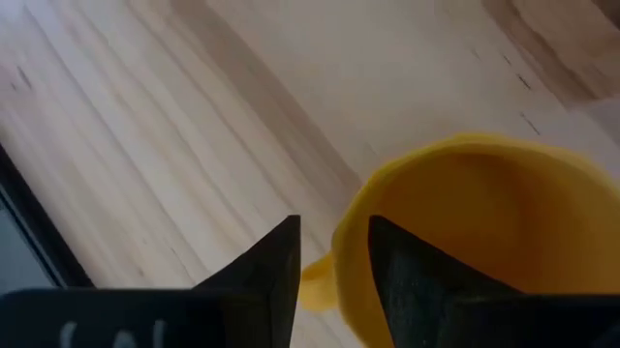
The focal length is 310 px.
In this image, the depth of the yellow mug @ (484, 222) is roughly 170 millimeters.
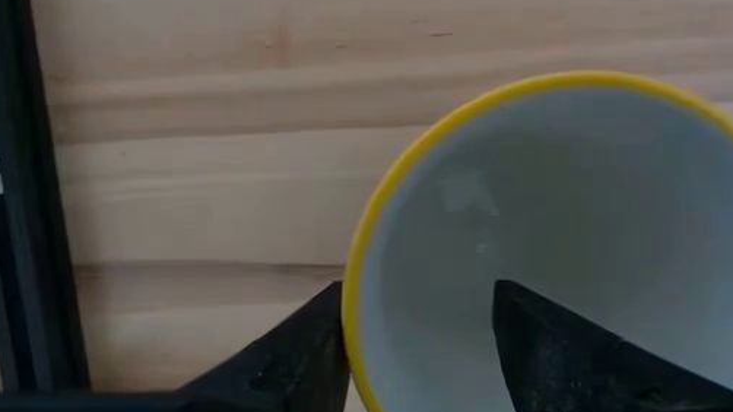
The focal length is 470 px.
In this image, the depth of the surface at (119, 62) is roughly 186 millimeters.
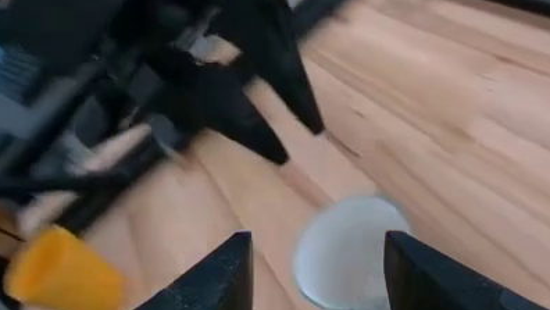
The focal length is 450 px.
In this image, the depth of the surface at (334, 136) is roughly 525 millimeters.
